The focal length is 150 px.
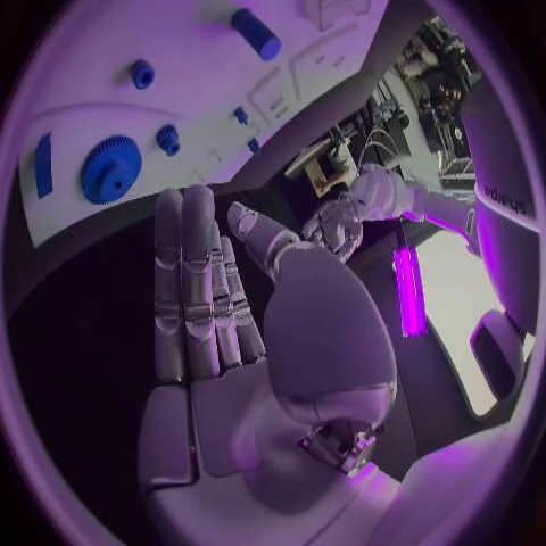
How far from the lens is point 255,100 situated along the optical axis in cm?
15.8

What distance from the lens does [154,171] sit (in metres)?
0.141

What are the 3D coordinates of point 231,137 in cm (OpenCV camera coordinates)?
(-6.0, -17.5, 20.6)

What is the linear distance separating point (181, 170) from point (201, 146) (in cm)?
4.1

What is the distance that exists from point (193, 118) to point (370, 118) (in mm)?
819

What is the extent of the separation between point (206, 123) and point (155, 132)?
6.6 centimetres

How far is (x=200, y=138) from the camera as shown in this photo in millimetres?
159

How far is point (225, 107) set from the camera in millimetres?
140

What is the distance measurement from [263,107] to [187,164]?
13.2cm

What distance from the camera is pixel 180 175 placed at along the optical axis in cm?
19.2

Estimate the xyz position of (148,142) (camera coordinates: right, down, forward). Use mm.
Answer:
(-118, -102, 102)

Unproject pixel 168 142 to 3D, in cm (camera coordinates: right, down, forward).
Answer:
(-9.6, -10.1, 10.9)

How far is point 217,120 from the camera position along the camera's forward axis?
0.151 m

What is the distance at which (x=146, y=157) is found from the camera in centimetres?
11.4

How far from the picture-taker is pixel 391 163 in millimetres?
992

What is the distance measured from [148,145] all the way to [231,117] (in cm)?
11.3

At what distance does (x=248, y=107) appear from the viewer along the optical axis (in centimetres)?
16.6
